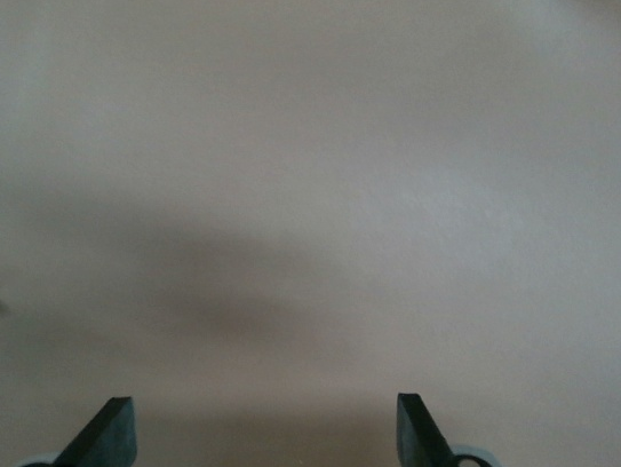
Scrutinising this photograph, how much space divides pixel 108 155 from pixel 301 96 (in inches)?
6.70

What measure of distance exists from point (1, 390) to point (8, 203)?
0.539 feet

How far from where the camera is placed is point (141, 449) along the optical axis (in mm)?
381

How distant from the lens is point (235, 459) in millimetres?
385

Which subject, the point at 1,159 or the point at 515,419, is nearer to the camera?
the point at 1,159

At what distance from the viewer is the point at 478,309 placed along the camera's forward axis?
1.258 feet

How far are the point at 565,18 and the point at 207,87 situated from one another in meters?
0.304

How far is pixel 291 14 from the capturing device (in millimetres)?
368

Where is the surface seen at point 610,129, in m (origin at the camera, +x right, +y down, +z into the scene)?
(0.252, -0.087, 0.379)

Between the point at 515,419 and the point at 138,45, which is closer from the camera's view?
the point at 138,45

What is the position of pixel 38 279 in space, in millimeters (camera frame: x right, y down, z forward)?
(-234, 40, 371)

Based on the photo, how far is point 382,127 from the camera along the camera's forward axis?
0.374 meters

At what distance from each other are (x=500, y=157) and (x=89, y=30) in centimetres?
36.0

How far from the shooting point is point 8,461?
37.8 centimetres

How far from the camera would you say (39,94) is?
36.3 centimetres

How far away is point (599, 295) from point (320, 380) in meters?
0.251

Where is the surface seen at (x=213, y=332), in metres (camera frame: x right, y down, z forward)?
(-0.084, 0.085, 0.378)

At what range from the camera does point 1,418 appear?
376 millimetres

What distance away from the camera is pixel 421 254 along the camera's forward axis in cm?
38.0

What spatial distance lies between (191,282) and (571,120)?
0.349 metres
